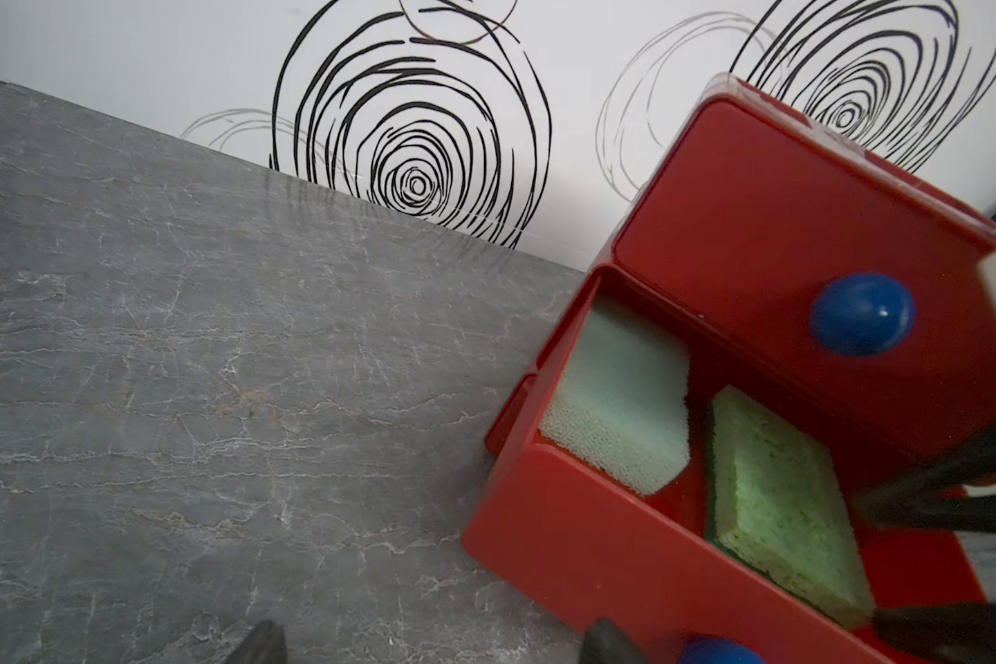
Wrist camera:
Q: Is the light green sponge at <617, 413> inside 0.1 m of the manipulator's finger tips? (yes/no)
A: No.
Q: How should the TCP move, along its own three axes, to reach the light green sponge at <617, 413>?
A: Using the gripper's own axes, the move from the fingertips to the light green sponge at <617, 413> is 0.090 m right, 0.029 m down and 0.131 m forward.
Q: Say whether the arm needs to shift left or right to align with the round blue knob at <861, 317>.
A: The round blue knob at <861, 317> is positioned to the gripper's right.
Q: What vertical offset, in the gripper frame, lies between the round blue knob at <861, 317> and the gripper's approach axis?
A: Seen from the wrist camera, the round blue knob at <861, 317> sits off the gripper axis vertically, at 0.027 m up.
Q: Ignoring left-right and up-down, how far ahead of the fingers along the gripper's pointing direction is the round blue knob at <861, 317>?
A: In the gripper's forward direction, the gap from the tips to the round blue knob at <861, 317> measures 0.102 m.
